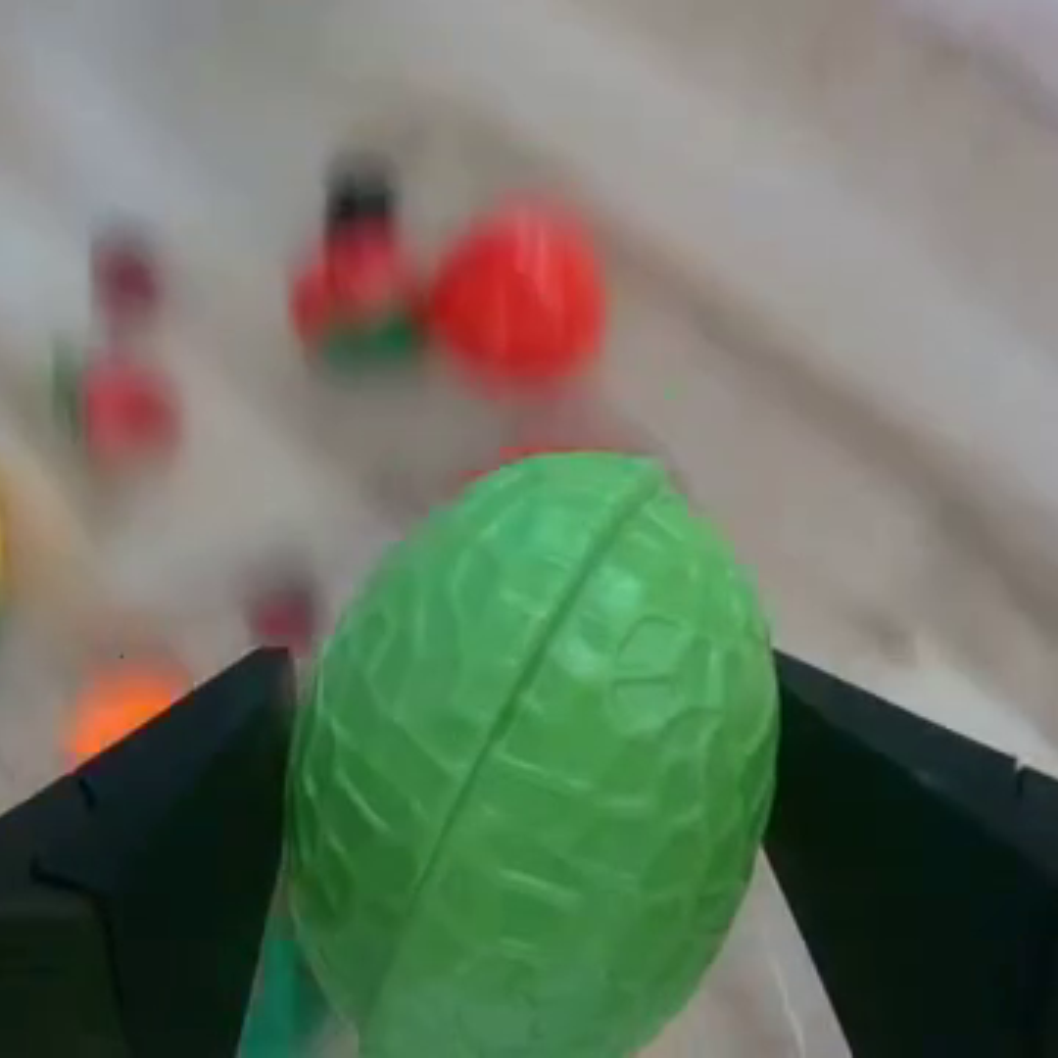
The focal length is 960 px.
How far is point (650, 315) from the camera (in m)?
0.305
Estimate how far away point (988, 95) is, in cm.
27.5
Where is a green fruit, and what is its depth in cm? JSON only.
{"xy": [542, 721], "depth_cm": 7.9}
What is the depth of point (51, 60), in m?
0.356
